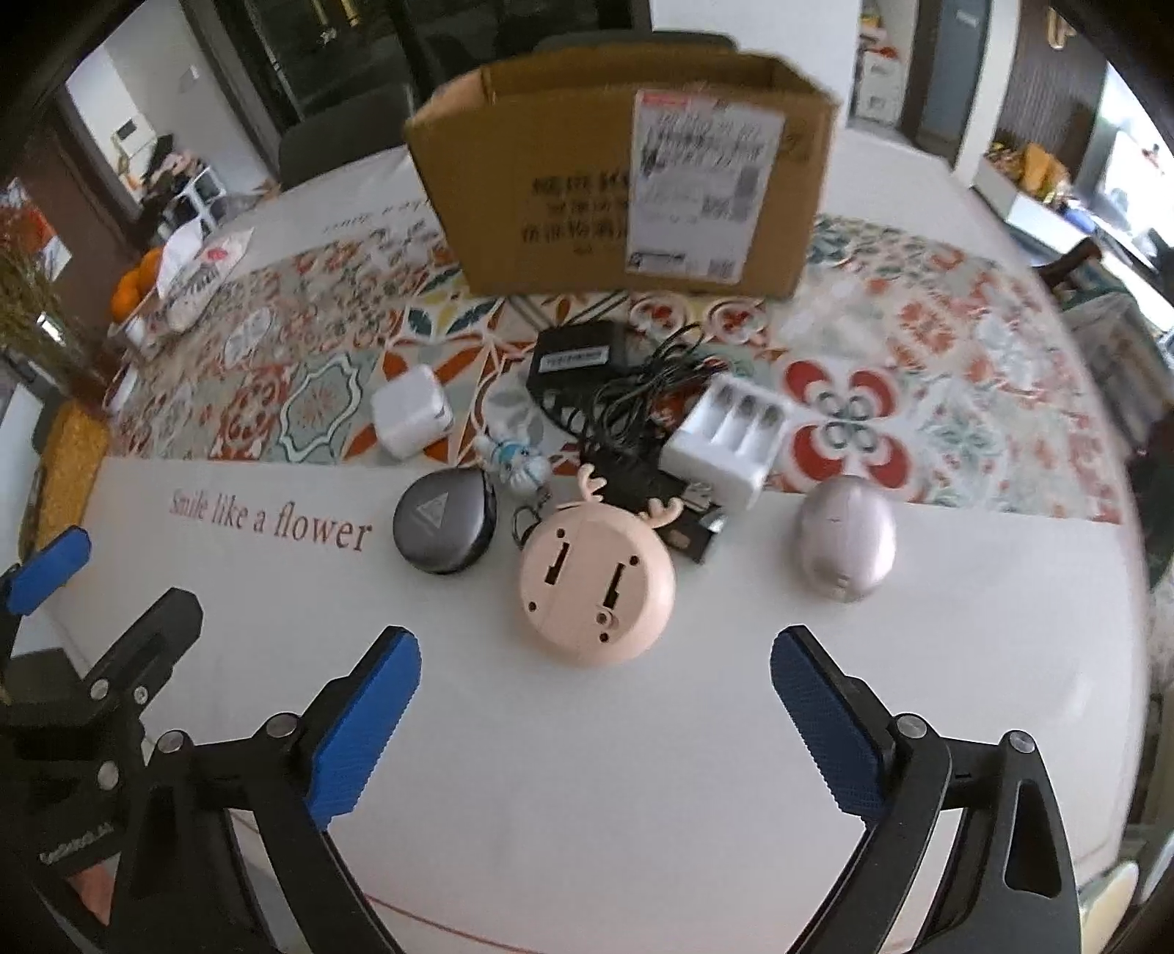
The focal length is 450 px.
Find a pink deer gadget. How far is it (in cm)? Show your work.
Position in the image: (596, 583)
Opposite edges: (531, 534), (670, 616)
Apparent size = √((670 - 531)² + (616 - 534)²) = 161 px
True size ≈ 6.9 cm
Depth = focal length · true size / apparent size = 450 · 6.9 / 161 = 19.3 cm
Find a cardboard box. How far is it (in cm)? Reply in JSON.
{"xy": [557, 205], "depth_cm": 22.0}
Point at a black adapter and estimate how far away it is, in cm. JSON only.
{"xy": [577, 357], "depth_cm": 23.3}
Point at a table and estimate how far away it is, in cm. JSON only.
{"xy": [587, 807], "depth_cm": 17.8}
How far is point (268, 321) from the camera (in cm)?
36.1
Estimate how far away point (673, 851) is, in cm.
16.4
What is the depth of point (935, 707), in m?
0.167
